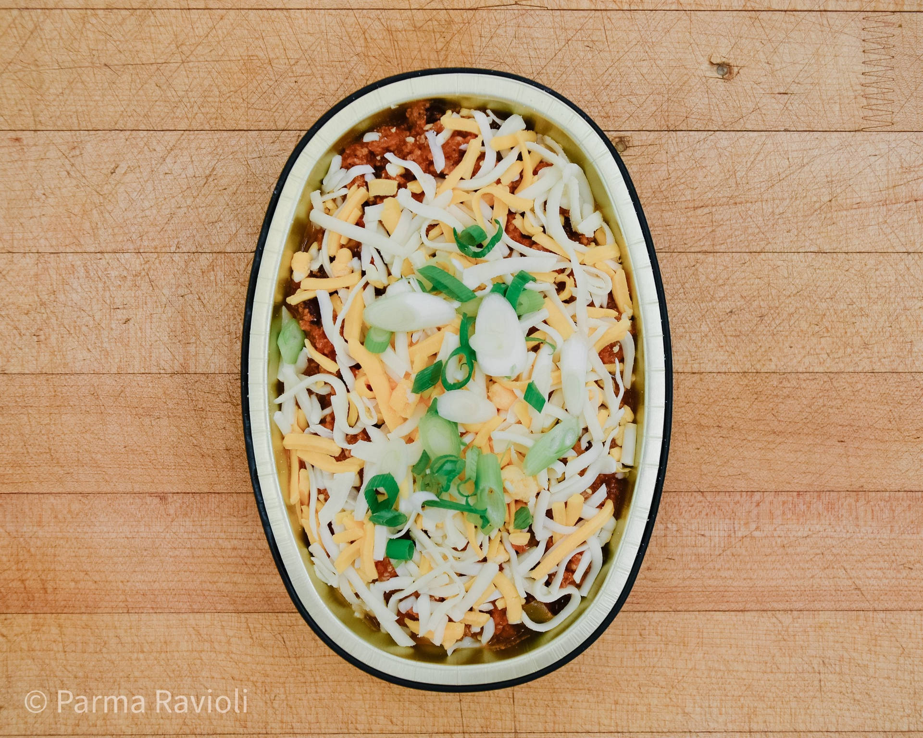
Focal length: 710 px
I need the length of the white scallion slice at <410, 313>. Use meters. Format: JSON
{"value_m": 0.031}

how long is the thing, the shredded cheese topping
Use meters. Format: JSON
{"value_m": 0.190}

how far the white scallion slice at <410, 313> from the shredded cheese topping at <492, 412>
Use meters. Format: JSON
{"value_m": 0.044}

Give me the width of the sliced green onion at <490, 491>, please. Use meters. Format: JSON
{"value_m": 0.009}

